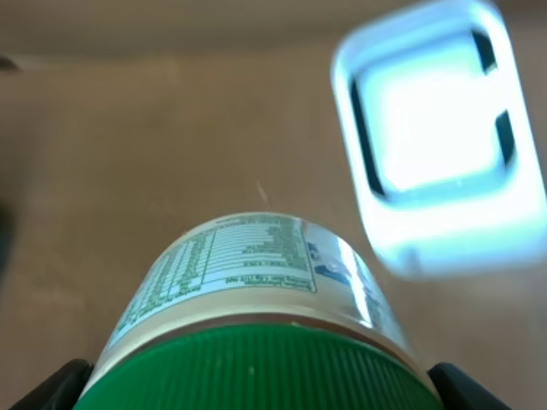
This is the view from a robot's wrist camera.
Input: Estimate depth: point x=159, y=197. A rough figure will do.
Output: ~43 cm
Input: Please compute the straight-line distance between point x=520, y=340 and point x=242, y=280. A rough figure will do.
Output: ~23 cm
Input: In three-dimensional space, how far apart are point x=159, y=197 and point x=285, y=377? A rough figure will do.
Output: ~39 cm
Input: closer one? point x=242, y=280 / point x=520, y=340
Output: point x=242, y=280
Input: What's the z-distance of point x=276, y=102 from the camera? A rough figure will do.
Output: ~40 cm
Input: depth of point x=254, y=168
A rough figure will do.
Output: ~39 cm
